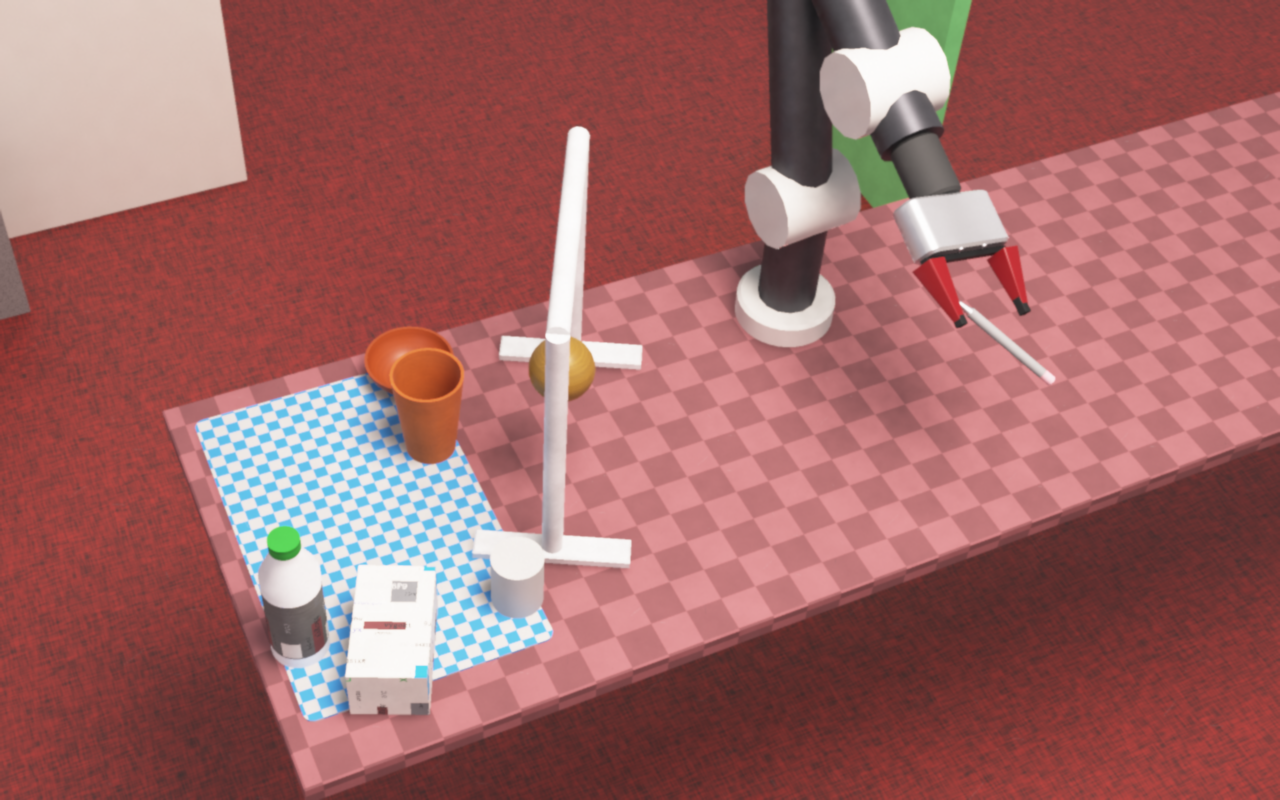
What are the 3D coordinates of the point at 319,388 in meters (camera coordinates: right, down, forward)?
(-0.354, -0.013, 1.862)

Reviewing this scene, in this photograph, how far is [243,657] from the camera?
2.556 m

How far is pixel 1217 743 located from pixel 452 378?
4.691 ft

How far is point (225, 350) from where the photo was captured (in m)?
2.981

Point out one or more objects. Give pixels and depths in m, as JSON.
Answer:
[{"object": "cup", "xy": [428, 417], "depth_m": 1.730}, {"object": "cylinder", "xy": [517, 577], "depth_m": 1.625}]

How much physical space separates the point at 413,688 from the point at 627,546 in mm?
283

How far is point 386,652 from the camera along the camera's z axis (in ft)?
5.116

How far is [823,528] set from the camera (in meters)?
1.772

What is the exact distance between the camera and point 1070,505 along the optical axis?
1.812m

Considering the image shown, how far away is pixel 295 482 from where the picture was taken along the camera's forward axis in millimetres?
1772

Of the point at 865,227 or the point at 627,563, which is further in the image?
the point at 865,227

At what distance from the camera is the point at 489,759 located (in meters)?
2.462

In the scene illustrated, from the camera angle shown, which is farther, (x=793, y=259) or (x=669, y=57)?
(x=669, y=57)

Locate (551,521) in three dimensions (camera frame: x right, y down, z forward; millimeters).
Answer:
(-88, 121, 1673)

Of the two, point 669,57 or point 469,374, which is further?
point 669,57

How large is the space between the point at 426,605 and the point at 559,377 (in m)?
0.263

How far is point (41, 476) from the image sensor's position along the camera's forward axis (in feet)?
9.084

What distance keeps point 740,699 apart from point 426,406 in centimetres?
102.1
